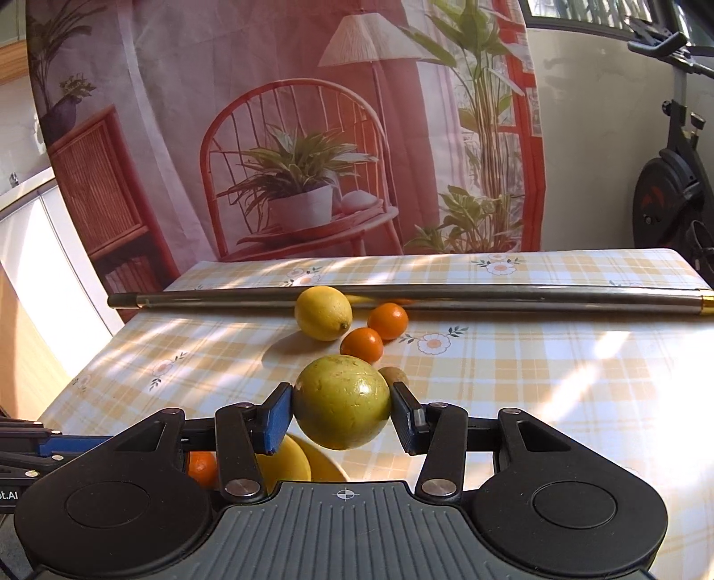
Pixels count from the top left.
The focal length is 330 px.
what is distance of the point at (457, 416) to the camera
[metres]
0.090 m
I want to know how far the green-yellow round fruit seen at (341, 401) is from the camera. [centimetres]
12.5 cm
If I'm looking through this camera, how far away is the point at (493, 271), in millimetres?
392 mm
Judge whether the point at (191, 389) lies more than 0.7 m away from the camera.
no
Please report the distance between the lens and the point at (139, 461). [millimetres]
56 mm
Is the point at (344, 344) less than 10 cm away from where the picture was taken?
no
